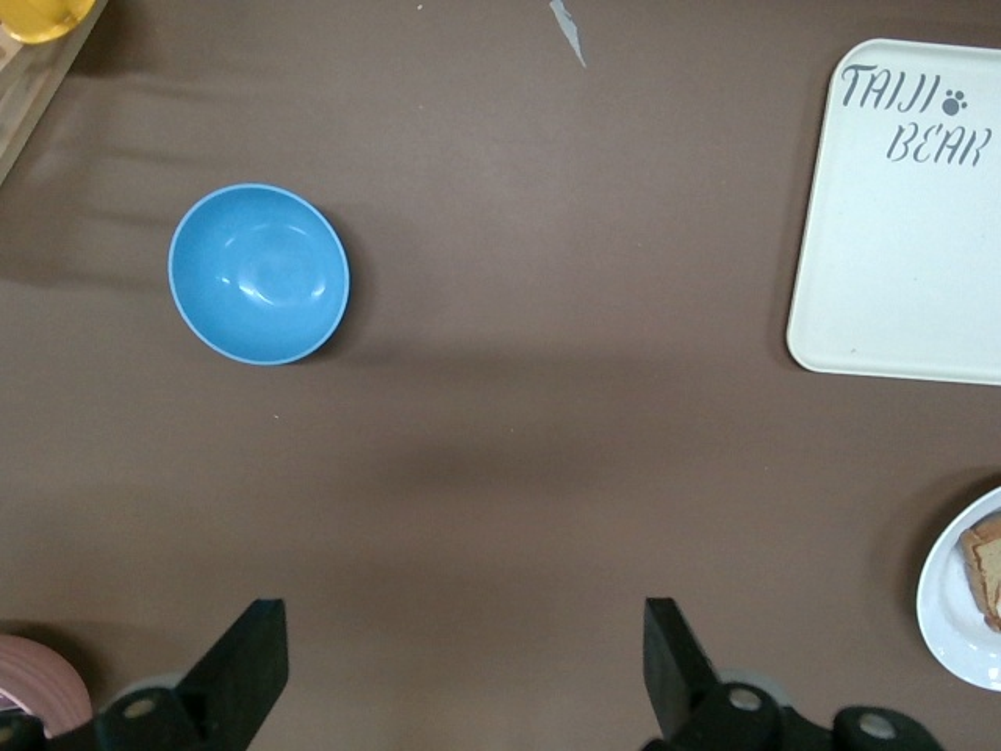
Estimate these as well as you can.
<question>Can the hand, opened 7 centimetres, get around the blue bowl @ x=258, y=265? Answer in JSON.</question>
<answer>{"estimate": false}</answer>
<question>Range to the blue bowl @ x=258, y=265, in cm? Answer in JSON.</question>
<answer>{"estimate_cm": 49.2}</answer>
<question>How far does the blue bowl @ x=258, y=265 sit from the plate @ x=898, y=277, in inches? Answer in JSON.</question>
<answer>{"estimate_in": 21.2}</answer>
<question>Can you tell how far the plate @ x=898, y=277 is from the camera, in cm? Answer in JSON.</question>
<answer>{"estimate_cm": 51.4}</answer>
